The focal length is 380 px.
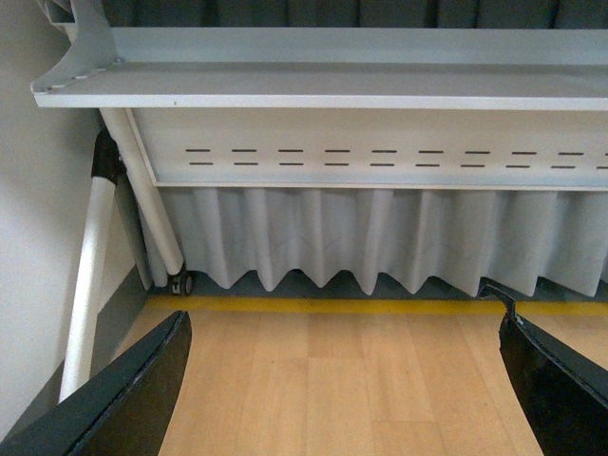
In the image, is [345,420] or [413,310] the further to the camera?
[413,310]

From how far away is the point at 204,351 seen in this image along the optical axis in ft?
2.597

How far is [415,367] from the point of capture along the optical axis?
0.767 meters

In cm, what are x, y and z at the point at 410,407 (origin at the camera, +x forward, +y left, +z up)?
(69.3, -19.7, -31.9)

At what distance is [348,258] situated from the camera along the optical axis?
90.6 centimetres

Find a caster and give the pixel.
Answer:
(179,282)

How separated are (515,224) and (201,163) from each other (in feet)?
2.259

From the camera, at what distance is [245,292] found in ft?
3.089

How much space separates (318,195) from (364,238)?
16.4 centimetres

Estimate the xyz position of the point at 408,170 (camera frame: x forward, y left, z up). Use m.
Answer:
(0.752, -0.209, 0.125)

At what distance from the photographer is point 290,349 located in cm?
80.2

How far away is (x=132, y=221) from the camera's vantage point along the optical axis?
2.778 feet

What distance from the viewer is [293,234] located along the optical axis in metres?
0.877

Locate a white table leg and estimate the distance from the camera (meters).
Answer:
[90, 276], 0.602 meters

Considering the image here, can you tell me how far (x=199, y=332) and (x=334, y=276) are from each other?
362 mm

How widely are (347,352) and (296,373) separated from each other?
0.115 m

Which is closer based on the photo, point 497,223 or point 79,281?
point 79,281

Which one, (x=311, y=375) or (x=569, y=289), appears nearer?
(x=311, y=375)

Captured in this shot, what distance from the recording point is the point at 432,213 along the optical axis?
2.729ft
